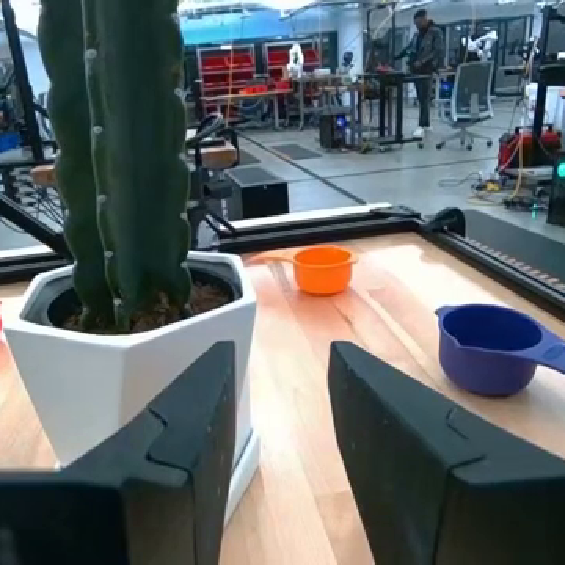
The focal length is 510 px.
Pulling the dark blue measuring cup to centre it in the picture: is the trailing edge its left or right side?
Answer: right
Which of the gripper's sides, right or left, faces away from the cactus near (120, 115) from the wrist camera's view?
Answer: right
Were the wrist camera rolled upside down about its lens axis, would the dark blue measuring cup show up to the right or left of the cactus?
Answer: left
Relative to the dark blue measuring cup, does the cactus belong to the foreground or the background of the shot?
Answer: the foreground
